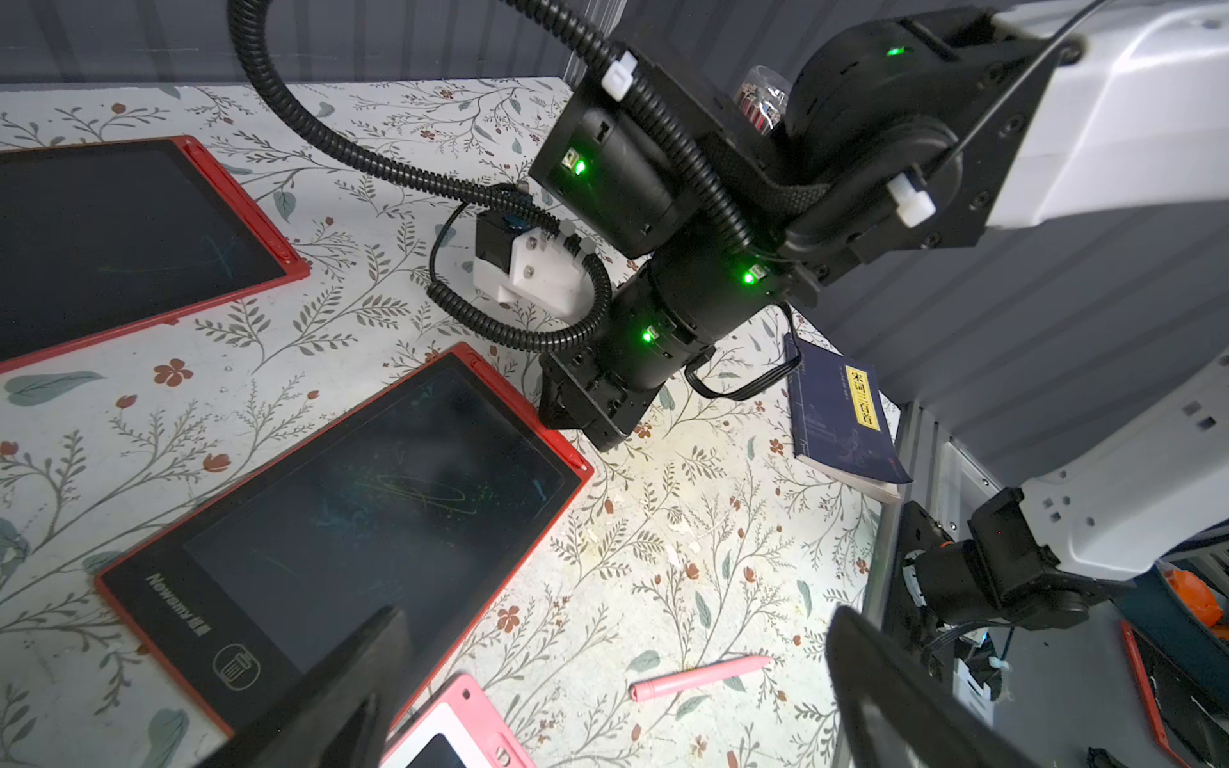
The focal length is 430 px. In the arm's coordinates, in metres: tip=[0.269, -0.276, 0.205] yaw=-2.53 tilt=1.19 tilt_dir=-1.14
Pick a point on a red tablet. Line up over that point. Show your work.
Red tablet: at (403, 513)
Going straight down, the gripper lands at: (467, 702)
Gap right in the picture ~ -0.058 m
Gap up in the picture ~ 0.087 m
Picture right, in the arm's axes = (cos(yaw), sin(yaw)) = (cos(-2.53), sin(-2.53)) = (-0.819, -0.574)
Picture up, in the arm's axes = (-sin(yaw), cos(yaw)) = (0.574, -0.819)
Move = gap right * picture right + gap up * picture up = -0.058 * (-0.819, -0.574) + 0.087 * (0.574, -0.819) = (0.097, -0.038) m
New position = tip + move = (0.269, -0.276) + (0.097, -0.038) = (0.366, -0.314) m
Distance to move = sqrt(0.097**2 + (-0.038)**2) = 0.104 m
Lined up before moving (within 0.02 m)? 0.104 >= 0.02, so no
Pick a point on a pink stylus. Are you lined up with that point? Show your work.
Pink stylus: at (685, 681)
Going straight down, the gripper lands at: (467, 702)
Gap right in the picture ~ 0.139 m
Gap up in the picture ~ 0.015 m
Picture right, in the arm's axes = (cos(yaw), sin(yaw)) = (cos(-2.53), sin(-2.53)) = (-0.819, -0.574)
Picture up, in the arm's axes = (-sin(yaw), cos(yaw)) = (0.574, -0.819)
Move = gap right * picture right + gap up * picture up = 0.139 * (-0.819, -0.574) + 0.015 * (0.574, -0.819) = (-0.105, -0.092) m
New position = tip + move = (0.269, -0.276) + (-0.105, -0.092) = (0.164, -0.368) m
Distance to move = sqrt((-0.105)**2 + (-0.092)**2) = 0.140 m
Lined up (within 0.02 m)? 0.140 >= 0.02, so no
